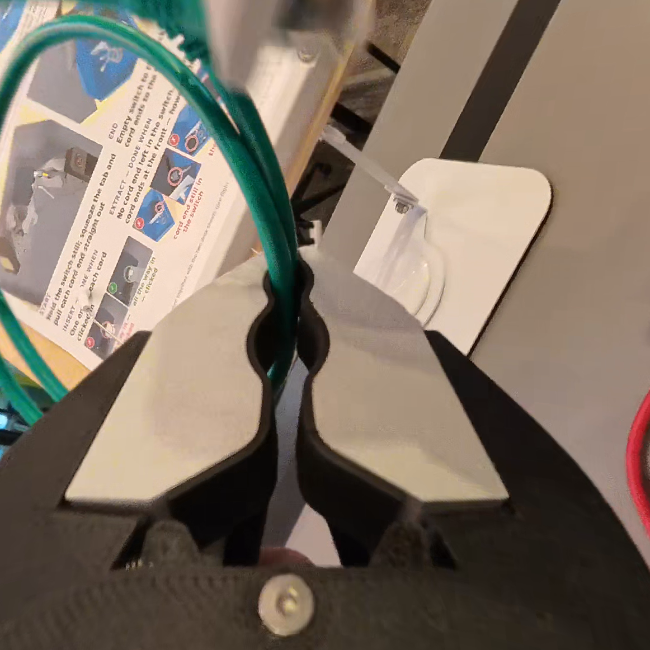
The z-distance from the camera to point (28, 276) is 30.4 centimeters.
By my estimate, point (152, 298) is 27.5 centimeters from the camera.
The distance between the lens and point (41, 259) is 30.0 centimeters.
